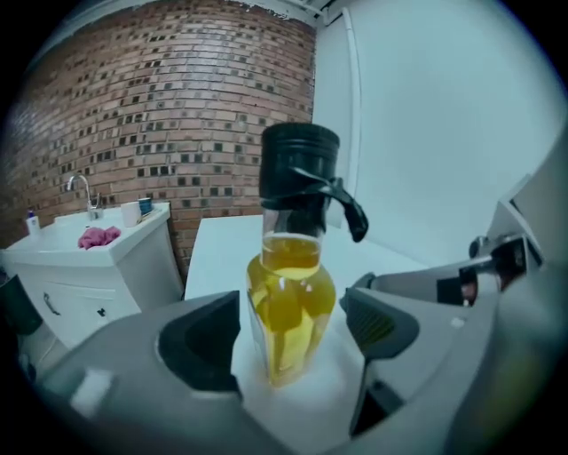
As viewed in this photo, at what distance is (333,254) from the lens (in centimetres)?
37.6

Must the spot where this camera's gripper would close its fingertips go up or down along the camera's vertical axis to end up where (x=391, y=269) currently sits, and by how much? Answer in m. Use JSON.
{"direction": "down", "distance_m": 0.067}

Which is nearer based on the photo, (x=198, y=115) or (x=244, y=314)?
(x=244, y=314)

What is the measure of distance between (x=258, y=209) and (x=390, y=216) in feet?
2.245

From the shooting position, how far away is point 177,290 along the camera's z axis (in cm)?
61.9

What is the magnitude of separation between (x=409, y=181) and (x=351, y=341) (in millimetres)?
507

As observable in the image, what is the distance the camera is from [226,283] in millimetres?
235

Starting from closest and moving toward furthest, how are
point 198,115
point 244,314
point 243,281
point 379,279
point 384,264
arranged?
point 379,279 → point 244,314 → point 243,281 → point 384,264 → point 198,115

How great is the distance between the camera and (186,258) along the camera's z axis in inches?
26.64

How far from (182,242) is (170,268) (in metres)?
0.163

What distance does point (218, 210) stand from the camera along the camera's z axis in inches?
27.47

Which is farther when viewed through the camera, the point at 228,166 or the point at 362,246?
the point at 228,166

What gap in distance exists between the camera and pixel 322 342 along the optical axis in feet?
0.472

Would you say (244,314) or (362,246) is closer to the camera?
(244,314)

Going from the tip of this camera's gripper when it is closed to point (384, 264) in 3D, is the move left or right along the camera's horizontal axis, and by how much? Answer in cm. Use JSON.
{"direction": "right", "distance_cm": 26.5}

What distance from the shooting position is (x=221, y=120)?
549 mm

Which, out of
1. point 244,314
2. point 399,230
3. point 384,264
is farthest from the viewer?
point 399,230

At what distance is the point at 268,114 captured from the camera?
642 millimetres

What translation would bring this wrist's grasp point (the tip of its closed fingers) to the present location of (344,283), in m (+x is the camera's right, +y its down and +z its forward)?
(0.109, 0.070, 0.149)

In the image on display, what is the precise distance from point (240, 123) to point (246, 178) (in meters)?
0.312

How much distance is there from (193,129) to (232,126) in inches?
8.04

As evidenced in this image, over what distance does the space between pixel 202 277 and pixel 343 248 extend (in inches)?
15.70

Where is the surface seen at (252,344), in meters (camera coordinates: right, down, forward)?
(-0.047, 0.151, 0.134)

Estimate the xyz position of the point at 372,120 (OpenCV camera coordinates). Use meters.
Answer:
(0.354, -0.452, 0.429)

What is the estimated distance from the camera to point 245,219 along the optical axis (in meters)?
0.651

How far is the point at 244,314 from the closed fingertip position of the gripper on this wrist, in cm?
13.2

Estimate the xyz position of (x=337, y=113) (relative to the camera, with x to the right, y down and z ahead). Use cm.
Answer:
(26.1, -61.2, 57.6)
